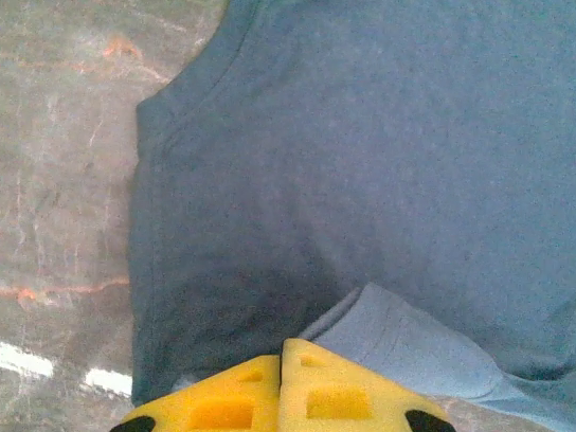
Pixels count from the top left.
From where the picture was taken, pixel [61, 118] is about 9 inches away.
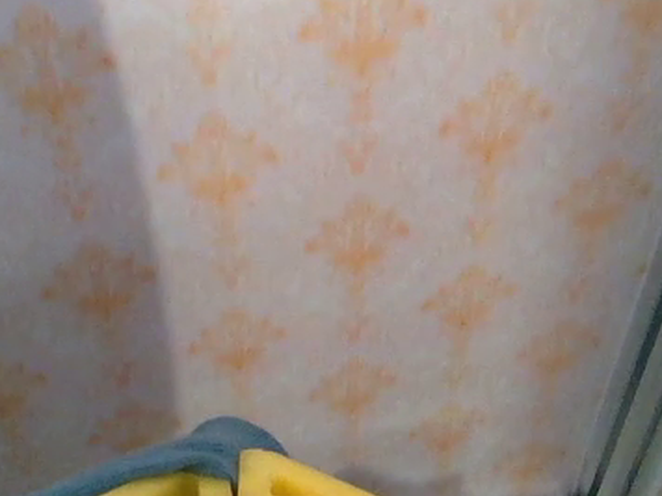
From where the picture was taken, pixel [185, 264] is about 15 inches away.
